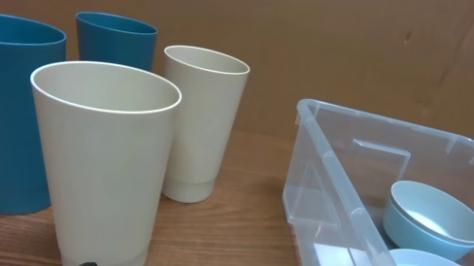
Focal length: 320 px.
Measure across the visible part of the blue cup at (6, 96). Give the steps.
Real size: about 18.0 cm
Edge pixels: (6, 16), (6, 214)
Size in the image = 214 - 16 = 198 px
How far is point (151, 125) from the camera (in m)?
0.196
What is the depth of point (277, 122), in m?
0.620
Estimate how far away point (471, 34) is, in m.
0.550
